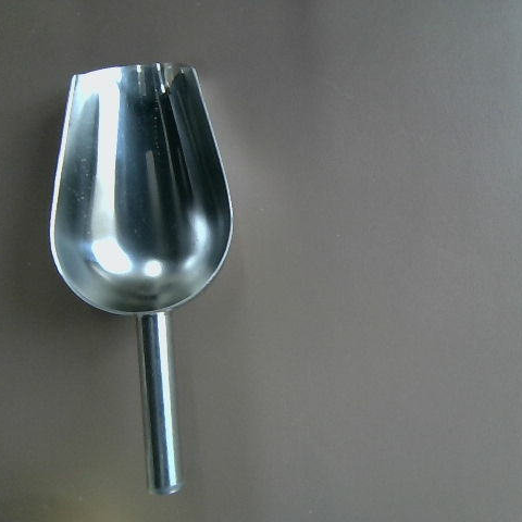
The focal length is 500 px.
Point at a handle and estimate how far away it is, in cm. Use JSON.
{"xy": [157, 364], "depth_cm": 28.1}
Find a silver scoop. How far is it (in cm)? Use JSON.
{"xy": [141, 223], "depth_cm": 28.1}
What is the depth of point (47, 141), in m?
0.301
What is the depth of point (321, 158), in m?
0.304
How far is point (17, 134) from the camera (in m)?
0.300
